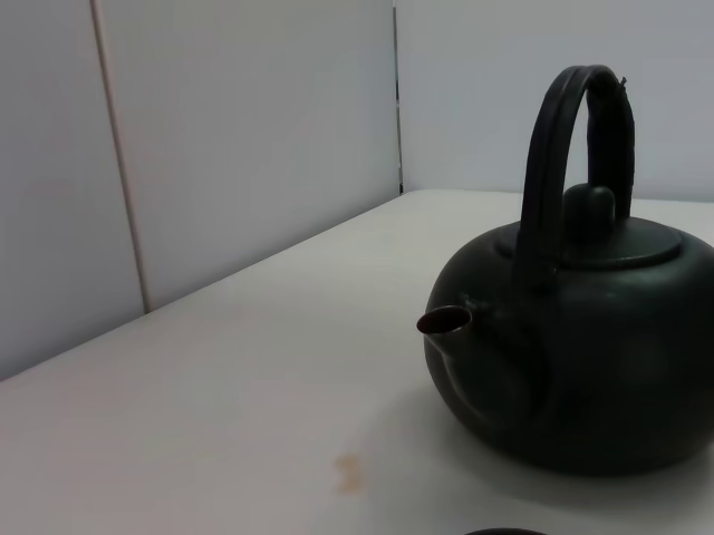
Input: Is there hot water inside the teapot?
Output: The photo can't tell, because the inside of the pot isn't visible and temperature doesn't show.
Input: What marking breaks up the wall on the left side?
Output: A thin, brownish, nearly vertical line runs down it like a seam between panels.
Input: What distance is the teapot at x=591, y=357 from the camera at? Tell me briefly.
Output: Estimated at 9.5 inches.
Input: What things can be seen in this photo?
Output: A dark teapot on a pale surface, light wall panels behind it, and part of a dark object at the bottom edge.
